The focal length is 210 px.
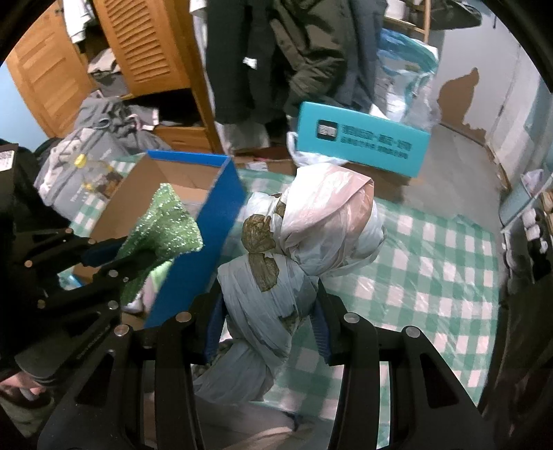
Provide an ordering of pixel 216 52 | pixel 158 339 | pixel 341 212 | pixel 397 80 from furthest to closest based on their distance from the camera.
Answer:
pixel 216 52
pixel 397 80
pixel 341 212
pixel 158 339

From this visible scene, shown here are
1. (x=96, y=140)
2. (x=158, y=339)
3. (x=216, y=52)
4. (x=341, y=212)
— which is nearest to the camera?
(x=158, y=339)

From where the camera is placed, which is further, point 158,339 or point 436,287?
point 436,287

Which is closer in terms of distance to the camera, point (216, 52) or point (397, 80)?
point (397, 80)

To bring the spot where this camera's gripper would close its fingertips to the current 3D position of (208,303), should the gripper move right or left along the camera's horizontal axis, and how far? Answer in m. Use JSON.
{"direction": "left", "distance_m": 0.027}

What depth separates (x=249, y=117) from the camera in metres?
0.607

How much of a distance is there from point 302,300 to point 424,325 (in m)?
0.342

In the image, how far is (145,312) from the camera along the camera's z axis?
322mm

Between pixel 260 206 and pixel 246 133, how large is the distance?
803 millimetres

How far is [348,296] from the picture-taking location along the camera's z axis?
0.317 m

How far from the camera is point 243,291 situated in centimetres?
9.2

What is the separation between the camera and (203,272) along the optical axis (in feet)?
1.049

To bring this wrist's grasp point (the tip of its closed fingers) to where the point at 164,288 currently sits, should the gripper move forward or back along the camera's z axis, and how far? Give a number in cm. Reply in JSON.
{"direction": "forward", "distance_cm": 10.2}

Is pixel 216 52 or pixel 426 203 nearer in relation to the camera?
pixel 216 52

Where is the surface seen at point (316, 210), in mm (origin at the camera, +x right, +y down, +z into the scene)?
(21, -6, 92)

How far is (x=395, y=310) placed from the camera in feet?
0.960

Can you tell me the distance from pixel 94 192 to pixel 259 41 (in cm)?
54.9

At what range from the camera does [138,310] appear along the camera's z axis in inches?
12.06

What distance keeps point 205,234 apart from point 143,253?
0.477 ft

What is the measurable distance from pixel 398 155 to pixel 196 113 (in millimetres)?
1093

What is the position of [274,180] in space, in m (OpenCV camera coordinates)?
(0.014, -0.086, 0.419)

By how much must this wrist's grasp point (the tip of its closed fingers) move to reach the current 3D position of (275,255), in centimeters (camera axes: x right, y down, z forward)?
(0.3, -2.2, -3.0)

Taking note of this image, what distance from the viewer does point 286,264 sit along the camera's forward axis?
9.6 centimetres

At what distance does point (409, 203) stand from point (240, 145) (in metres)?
0.776

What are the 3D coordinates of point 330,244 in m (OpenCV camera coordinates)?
(0.028, 0.009, 0.092)

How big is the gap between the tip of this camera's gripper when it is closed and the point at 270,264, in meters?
0.038

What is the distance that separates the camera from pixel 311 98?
443mm
